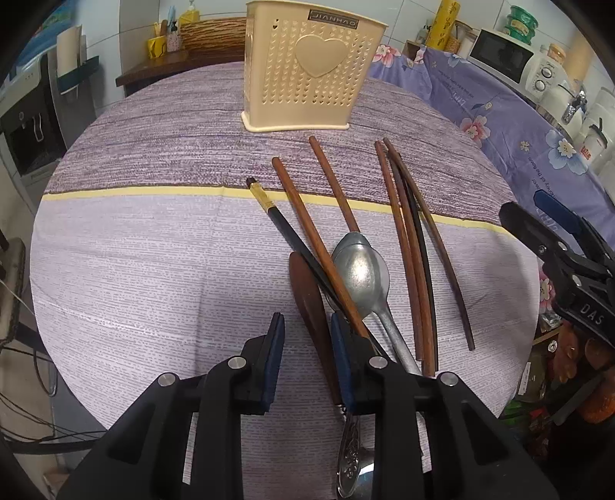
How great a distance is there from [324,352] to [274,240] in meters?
0.082

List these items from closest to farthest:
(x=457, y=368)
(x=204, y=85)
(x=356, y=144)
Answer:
(x=457, y=368)
(x=356, y=144)
(x=204, y=85)

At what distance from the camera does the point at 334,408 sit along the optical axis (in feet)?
0.361

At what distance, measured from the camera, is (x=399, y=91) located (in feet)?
1.467

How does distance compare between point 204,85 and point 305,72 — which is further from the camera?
point 204,85

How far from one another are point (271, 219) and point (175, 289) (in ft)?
0.272

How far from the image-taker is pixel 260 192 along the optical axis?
178 millimetres

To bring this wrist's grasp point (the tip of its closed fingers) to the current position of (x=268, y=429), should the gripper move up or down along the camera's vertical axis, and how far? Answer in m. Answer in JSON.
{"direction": "down", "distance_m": 0.054}

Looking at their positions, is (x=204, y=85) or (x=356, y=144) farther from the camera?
(x=204, y=85)

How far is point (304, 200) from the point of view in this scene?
186 mm

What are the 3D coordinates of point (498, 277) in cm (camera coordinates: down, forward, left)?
(1.9, 18.3, -19.4)

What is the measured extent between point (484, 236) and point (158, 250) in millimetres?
309

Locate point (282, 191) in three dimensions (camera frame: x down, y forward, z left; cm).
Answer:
(-5.5, 18.7, 2.1)

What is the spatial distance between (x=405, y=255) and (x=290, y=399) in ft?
0.429

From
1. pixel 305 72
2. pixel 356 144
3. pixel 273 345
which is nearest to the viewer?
pixel 273 345

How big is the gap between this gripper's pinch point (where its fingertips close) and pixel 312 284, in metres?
0.021

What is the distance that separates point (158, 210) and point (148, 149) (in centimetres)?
10.7

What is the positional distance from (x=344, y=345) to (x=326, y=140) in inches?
9.03

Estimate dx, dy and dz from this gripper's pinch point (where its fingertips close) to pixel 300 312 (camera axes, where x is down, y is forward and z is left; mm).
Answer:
(-3, 5, 5)

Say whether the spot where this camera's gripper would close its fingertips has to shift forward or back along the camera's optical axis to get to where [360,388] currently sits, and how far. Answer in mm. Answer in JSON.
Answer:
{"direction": "back", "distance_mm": 64}

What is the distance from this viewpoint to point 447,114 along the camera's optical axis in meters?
0.701

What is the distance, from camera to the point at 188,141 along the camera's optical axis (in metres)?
0.208

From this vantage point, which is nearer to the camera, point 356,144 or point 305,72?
point 305,72

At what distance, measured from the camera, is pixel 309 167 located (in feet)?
0.693

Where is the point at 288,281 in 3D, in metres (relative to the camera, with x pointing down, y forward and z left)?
(0.014, 0.146, 0.012)

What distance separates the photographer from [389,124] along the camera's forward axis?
31.3cm

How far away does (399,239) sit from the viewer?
7.13 inches
